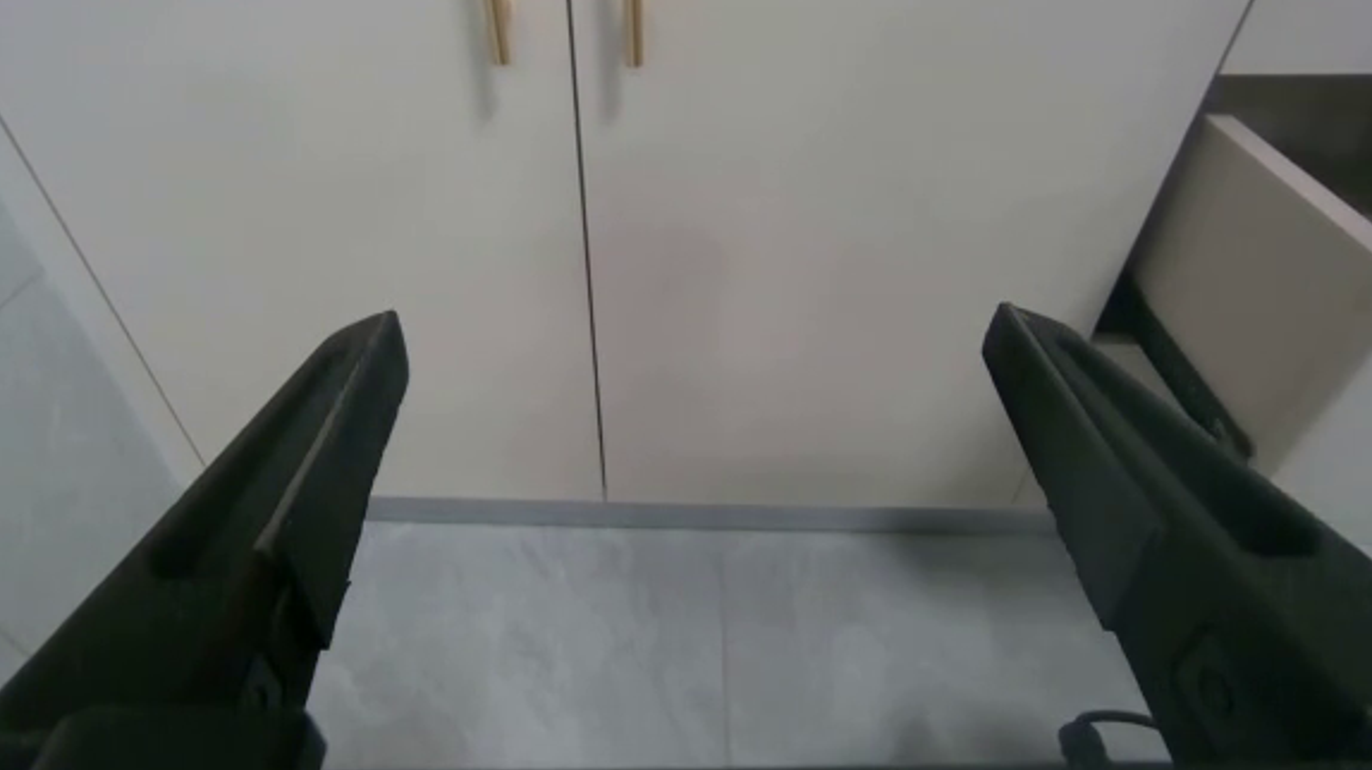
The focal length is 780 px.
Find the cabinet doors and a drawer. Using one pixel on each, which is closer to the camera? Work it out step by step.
Cabinet doors: at (840, 216), depth ≈ 52.9 cm
Drawer: at (1282, 266), depth ≈ 43.3 cm
Depths: 43.3 < 52.9
Closer: drawer
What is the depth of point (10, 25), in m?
0.475
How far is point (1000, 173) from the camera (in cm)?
50.3
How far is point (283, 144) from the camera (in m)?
0.515
